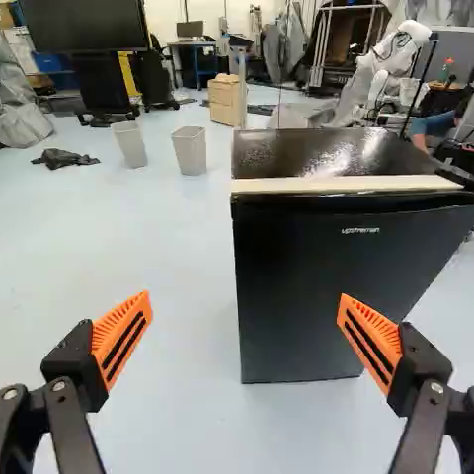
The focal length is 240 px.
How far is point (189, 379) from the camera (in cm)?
91.7
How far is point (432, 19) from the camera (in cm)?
255.6
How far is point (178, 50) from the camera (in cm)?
577.6
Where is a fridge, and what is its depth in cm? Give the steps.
Position in the image: (302, 154)
Edge pixels: (235, 257), (455, 250)
Apparent size = √((455 − 235)² + (257 − 250)²) = 220 px
Physical size ≈ 45.8 cm
Distance from the camera = focal length × physical size ÷ apparent size = 240 × 45.8 ÷ 220 = 50.0 cm
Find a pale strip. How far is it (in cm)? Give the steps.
Position in the image: (346, 184)
Edge pixels: (231, 187), (453, 182)
Apparent size = √((453 − 231)² + (187 − 182)²) = 222 px
Physical size ≈ 42.2 cm
Distance from the camera = focal length × physical size ÷ apparent size = 240 × 42.2 ÷ 222 = 45.6 cm
